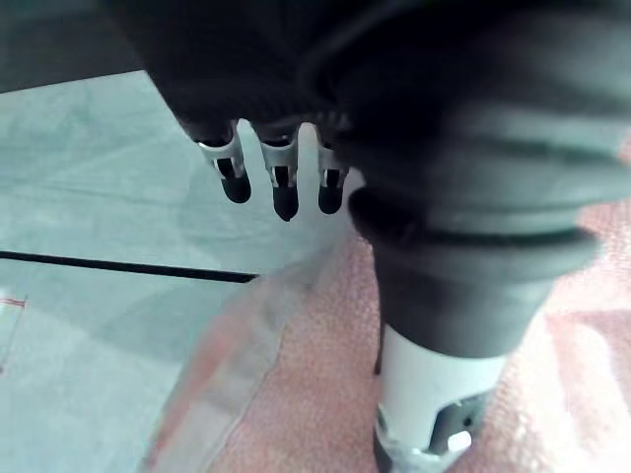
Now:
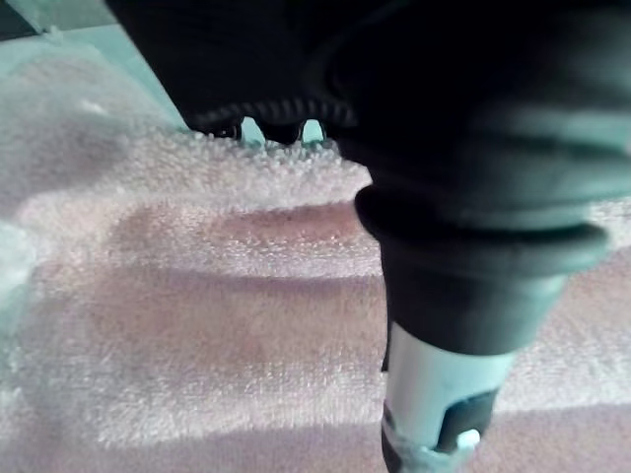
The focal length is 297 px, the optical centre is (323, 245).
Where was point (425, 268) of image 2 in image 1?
on the gripper
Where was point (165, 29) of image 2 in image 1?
on the gripper
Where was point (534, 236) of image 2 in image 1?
on the gripper
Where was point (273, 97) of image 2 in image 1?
on the gripper
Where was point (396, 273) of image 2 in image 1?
on the gripper
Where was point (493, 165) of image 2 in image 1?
on the gripper
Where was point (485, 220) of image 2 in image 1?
on the gripper
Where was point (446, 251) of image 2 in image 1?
on the gripper
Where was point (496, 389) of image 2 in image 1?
on the gripper
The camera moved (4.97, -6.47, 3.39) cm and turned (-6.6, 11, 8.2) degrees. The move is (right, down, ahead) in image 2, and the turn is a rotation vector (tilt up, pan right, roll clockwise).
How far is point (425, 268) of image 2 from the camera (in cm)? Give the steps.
Match in image 1: it moves with the camera, so can't triangulate
Estimated depth ≈ 6.3 cm
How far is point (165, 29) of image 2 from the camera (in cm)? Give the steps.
Match in image 1: it moves with the camera, so can't triangulate
Estimated depth ≈ 6.3 cm
